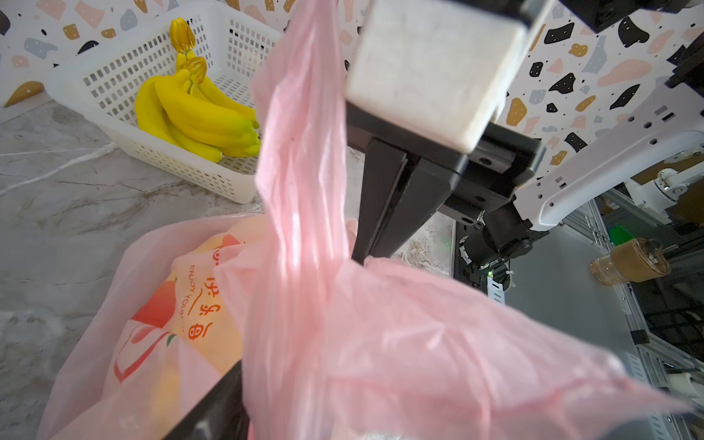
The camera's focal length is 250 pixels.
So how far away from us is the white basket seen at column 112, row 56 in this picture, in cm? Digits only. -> 32.7
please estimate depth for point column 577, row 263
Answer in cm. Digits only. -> 67.6
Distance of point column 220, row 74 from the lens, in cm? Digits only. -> 51.4
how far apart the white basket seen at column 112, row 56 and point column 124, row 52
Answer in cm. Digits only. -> 1.9
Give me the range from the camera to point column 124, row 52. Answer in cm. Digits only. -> 34.0
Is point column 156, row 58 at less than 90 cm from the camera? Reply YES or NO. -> YES
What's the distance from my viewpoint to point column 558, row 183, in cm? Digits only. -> 36.4
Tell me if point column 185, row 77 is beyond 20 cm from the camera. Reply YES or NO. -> YES
